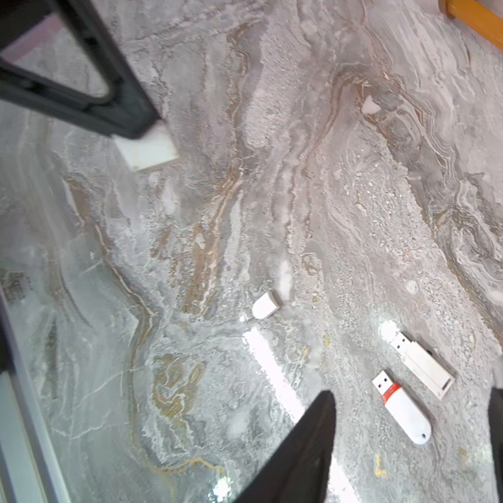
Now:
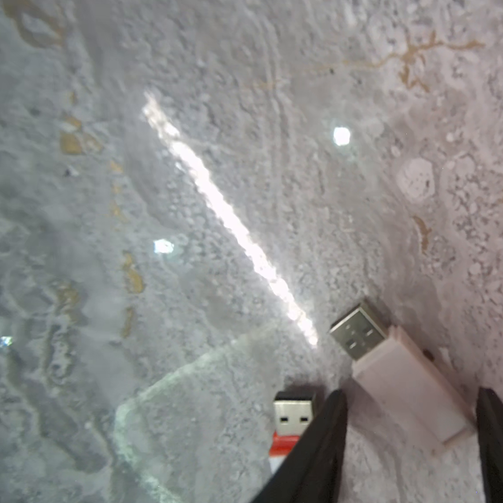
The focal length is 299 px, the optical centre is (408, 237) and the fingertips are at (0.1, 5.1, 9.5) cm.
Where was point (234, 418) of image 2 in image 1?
[357, 400]
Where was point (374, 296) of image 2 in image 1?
[405, 330]
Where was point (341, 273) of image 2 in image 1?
[392, 324]
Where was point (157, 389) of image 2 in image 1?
[329, 388]
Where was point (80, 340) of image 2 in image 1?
[305, 370]
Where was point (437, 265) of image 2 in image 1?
[425, 314]
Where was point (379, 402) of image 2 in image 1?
[414, 372]
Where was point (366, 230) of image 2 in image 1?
[399, 306]
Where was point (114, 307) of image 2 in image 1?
[318, 353]
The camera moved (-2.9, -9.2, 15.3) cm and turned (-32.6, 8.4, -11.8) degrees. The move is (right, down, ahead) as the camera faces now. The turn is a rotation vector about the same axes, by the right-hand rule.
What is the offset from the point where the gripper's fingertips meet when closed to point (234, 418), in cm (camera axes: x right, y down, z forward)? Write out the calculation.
Match in image 1: (357, 400)
Lens distortion: small
Corrected for the turn = (357, 400) rotated by (32.6, -8.4, 11.8) degrees = (305, 202)
Shift in y = 202 - 418 = -216 px
Pixels from centre = 202 - 237 = -35 px
Depth = (focal length · move down - pixels from centre · move ahead) / shift = (299 · (-9.2) - (-35) · 15.3) / (-216) = (-2750.8 - (-535.5)) / (-216) = -2215.3 / (-216) = 10.3 cm
Right of the camera ≈ -6.1 cm
Down from the camera ≈ 5.9 cm
From the fingertips = (right, down, depth) - fingertips = (-6.1, 5.9, 10.3) - (0.1, 5.1, 9.5) = (-6.2, 0.8, 0.8) cm
Would closing now pinch that exact spot? no
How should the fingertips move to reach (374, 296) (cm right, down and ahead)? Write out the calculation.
Match in image 1: (405, 330)
Lens distortion: small, but non-square pixels can throw off triangulation
Depth by eye ≈ 8.8 cm
Right of the camera = (x - centre x) · depth / focal length = (374 - 408) · 8.8 / 299 = -1.0 cm
Down from the camera = (y - centre y) · depth / focal length = (296 - 237) · 8.8 / 299 = 1.7 cm
From the fingertips = (right, down, depth) - fingertips = (-1.0, 1.7, 8.8) - (0.1, 5.1, 9.5) = (-1.1, -3.4, -0.7) cm
Would closing now pinch that exact spot? no
